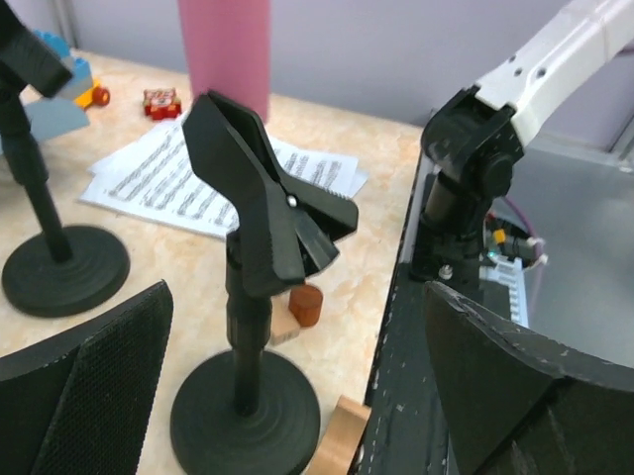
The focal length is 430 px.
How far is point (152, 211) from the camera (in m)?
0.480
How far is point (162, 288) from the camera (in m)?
0.139
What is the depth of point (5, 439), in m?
0.063
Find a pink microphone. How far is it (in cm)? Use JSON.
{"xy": [224, 24], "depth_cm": 13.9}
